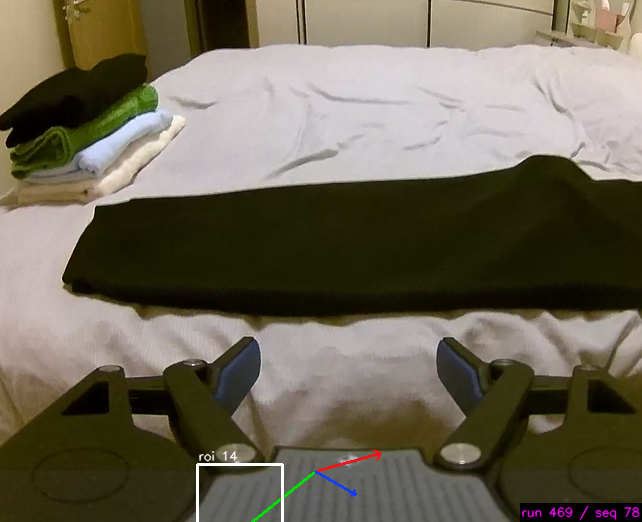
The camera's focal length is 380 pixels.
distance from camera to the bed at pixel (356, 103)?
76.0 cm.
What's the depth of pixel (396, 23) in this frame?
195.9 cm.
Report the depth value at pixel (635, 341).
24.9 cm.
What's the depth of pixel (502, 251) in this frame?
30.7 cm.
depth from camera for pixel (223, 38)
306.3 cm.
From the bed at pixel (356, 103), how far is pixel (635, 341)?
68.4 cm.
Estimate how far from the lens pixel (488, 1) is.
176.0 cm.
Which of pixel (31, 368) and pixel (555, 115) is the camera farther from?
Pixel (555, 115).
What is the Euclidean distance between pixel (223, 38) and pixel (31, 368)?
359.1 cm.
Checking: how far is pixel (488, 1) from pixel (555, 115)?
169.2 cm.
